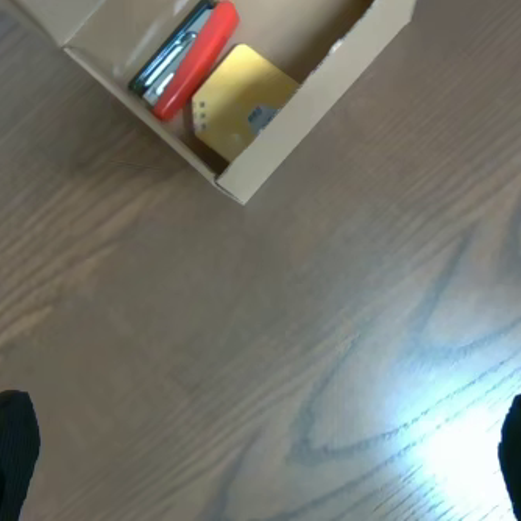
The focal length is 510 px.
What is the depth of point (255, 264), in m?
0.393
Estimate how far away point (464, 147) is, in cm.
37.6
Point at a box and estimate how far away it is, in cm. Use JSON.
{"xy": [325, 8], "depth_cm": 39.8}
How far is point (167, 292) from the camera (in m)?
0.402
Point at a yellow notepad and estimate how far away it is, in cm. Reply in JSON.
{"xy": [248, 89], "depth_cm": 38.9}
